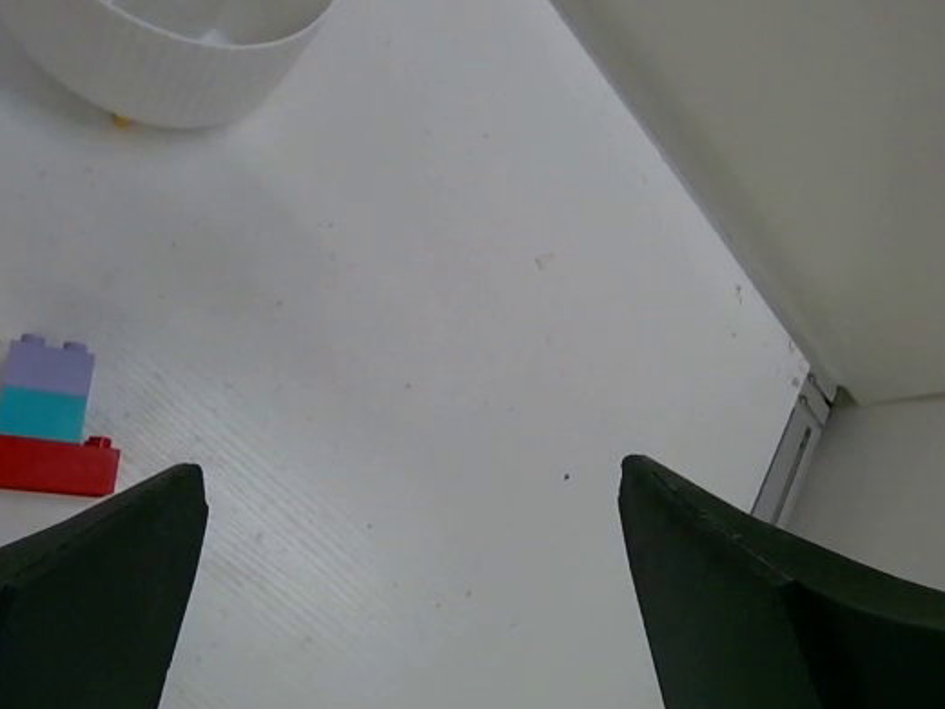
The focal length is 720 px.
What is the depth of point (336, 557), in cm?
37.5
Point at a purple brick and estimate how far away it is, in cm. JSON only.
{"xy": [40, 367], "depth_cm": 28.9}
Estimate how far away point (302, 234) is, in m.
0.40
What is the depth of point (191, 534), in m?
0.14
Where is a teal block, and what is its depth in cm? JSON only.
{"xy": [28, 412], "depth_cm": 28.3}
